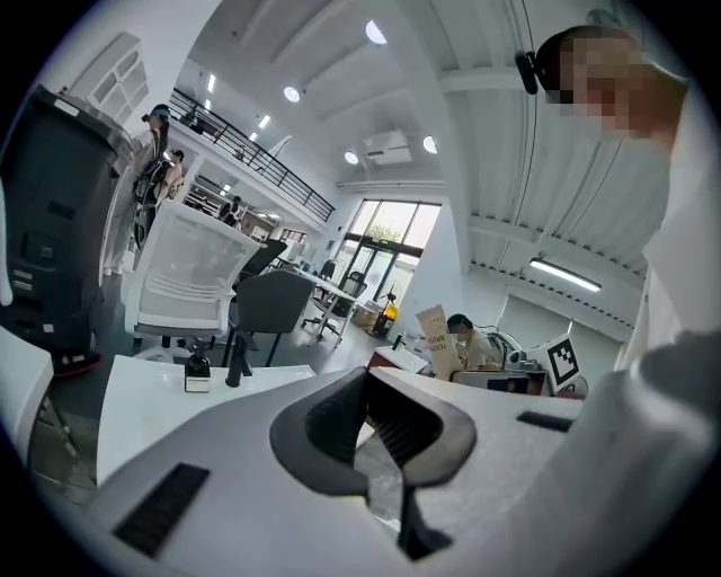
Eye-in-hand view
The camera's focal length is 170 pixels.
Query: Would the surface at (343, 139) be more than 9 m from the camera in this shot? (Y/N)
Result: N
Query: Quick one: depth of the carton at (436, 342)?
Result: about 0.23 m
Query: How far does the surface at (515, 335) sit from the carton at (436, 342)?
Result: about 4.42 m
